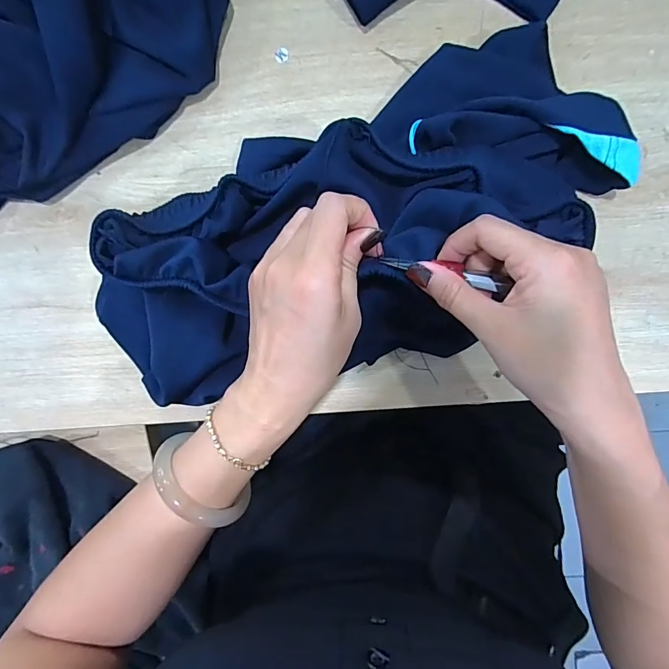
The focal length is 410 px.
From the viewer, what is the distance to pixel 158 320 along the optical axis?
314mm

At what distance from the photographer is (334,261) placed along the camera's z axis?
0.703 ft

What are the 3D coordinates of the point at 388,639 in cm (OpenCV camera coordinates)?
(2.7, 15.3, 20.7)

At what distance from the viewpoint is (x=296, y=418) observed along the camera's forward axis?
0.803 feet

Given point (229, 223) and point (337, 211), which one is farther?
point (229, 223)

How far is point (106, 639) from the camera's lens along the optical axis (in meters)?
0.254

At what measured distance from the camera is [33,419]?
1.237ft

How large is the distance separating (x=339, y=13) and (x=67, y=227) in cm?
29.1

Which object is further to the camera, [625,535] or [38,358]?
[38,358]

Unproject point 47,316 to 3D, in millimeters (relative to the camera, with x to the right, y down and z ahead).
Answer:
(-255, -16, 365)

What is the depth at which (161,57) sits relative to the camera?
0.322m

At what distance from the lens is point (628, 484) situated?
0.215 m

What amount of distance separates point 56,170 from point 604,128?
0.423 m

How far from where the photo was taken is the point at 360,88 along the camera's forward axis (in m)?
0.338

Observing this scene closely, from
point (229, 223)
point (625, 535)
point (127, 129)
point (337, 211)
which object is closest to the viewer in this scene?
point (337, 211)

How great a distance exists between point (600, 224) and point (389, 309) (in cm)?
19.0

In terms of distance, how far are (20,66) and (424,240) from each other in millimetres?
328

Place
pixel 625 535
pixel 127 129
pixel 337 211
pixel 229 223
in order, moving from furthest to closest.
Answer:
1. pixel 127 129
2. pixel 229 223
3. pixel 625 535
4. pixel 337 211

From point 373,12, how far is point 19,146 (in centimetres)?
29.7

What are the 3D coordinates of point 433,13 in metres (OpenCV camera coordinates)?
(0.080, -0.258, 0.331)

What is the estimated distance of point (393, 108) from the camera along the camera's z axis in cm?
32.7

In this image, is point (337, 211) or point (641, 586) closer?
point (337, 211)

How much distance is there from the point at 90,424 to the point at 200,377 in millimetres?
138
